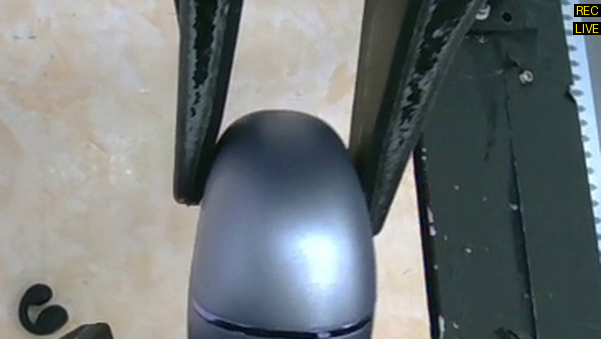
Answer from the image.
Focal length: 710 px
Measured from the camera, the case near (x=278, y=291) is nine centimetres away.
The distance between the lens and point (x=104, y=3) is forty-two centimetres.
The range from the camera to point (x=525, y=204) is forty-five centimetres.
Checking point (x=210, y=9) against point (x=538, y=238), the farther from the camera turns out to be point (x=538, y=238).
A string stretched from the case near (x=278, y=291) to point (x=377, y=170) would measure four centimetres.
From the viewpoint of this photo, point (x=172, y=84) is forty-two centimetres away.
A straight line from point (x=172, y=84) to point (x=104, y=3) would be six centimetres long.
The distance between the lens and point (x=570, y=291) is forty-four centimetres.
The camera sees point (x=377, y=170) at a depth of twelve centimetres.
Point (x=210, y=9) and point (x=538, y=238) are thirty-nine centimetres apart.
